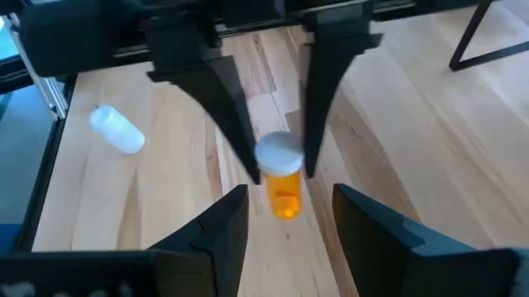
Question: What width must the gripper clear to close on the white bottle at (111, 124)?
Answer: My estimate is 3.3 cm.

Question: how long the white bottle at (111, 124) in real life
Answer: Somewhere around 6.7 cm.

Question: How far is it from the white bottle at (111, 124) over to the orange medicine bottle at (278, 148)?
Answer: Roughly 24.6 cm in a straight line.

